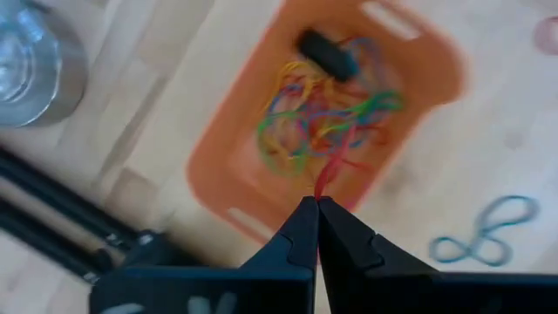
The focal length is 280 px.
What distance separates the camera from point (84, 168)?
306mm

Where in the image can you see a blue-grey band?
(484, 240)

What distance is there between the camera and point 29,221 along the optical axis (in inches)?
11.64

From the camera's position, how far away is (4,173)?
291 millimetres

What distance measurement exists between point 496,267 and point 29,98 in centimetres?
50.0

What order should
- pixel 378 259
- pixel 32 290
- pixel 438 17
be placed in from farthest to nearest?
1. pixel 32 290
2. pixel 438 17
3. pixel 378 259

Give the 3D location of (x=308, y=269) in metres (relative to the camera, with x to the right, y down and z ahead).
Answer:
(0.005, 0.022, 0.057)

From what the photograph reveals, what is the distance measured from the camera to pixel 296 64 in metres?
0.279

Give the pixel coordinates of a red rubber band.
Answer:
(330, 170)

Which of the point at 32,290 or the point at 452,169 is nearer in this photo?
the point at 452,169

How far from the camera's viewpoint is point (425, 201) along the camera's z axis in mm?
293

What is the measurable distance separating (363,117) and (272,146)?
9.6cm

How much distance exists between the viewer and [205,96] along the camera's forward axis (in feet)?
0.949

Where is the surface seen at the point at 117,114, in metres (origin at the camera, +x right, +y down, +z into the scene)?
(-0.174, -0.048, 0.296)

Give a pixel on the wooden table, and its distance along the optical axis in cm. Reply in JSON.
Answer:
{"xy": [488, 149], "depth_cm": 28.3}

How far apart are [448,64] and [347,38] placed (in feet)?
0.323

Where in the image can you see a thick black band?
(327, 52)

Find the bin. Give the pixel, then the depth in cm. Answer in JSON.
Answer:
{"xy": [226, 149], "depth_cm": 29.2}

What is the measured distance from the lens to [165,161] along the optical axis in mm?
301

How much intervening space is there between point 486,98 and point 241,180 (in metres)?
0.259

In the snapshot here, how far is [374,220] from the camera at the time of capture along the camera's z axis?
0.981ft
